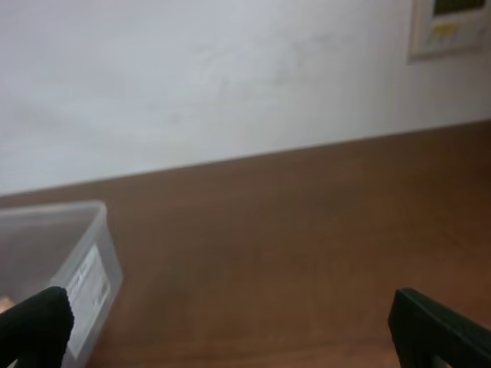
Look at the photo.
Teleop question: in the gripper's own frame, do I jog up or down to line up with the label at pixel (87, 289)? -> down
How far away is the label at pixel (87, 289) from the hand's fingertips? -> approx. 255 millimeters
